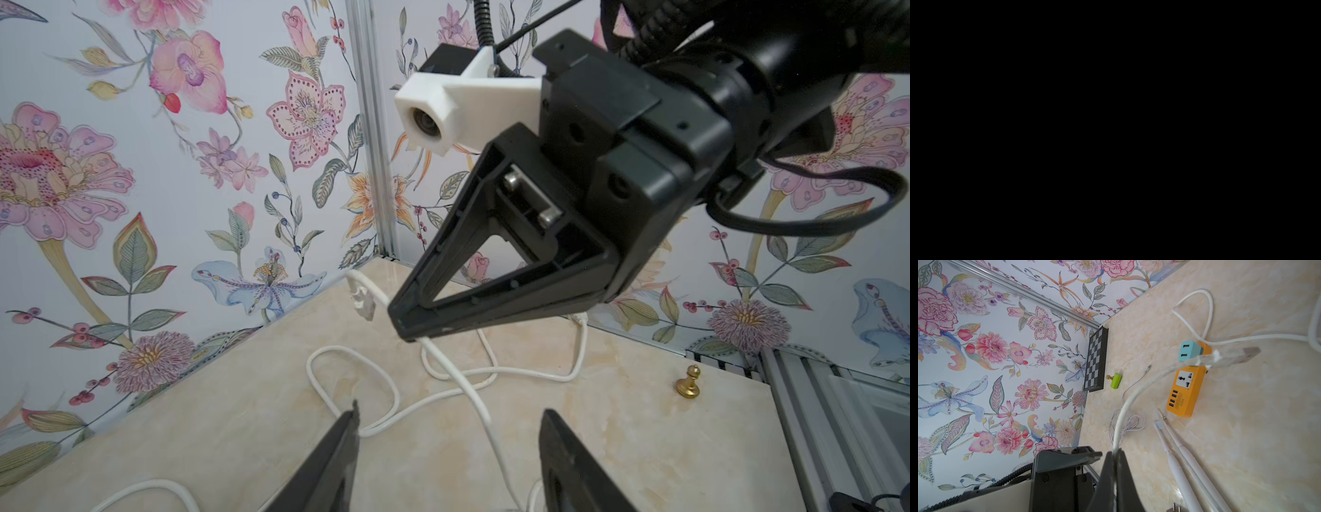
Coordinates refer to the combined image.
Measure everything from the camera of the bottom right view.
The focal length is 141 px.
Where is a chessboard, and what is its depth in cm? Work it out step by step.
Position in the image: (1095, 360)
Endpoints: (1092, 391), (1101, 326)
Size in the image = sqrt((1101 - 1092)**2 + (391 - 326)**2) = 66 px
Actual size ~ 32.8 cm
Distance = focal length * actual size / size in the image = 141 * 32.8 / 66 = 70.1 cm
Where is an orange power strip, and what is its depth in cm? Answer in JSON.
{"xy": [1186, 392], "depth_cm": 31.1}
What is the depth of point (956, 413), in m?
0.575
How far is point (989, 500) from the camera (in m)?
0.115
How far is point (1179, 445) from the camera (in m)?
0.321
